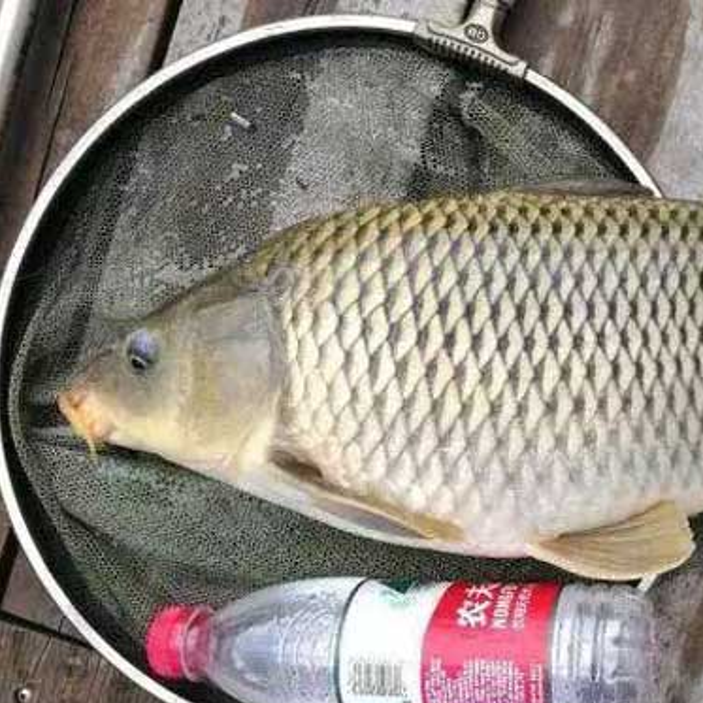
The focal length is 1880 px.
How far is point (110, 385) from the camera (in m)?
0.841
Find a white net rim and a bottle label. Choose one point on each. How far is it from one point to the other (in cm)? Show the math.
White net rim: at (2, 366), depth ≈ 88.6 cm
Bottle label: at (449, 658), depth ≈ 82.9 cm
Gap across the image ≈ 24.9 cm
Depth gap = 88.6 - 82.9 = 5.7 cm
Distance = √(gap across the image² + depth gap²) = √(24.9² + 5.7²) = 25.5 cm
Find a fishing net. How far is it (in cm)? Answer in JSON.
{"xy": [196, 228], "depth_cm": 90.3}
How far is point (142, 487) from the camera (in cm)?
90.4
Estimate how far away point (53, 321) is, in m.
0.898
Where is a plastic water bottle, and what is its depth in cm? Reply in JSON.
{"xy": [426, 654], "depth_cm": 83.2}
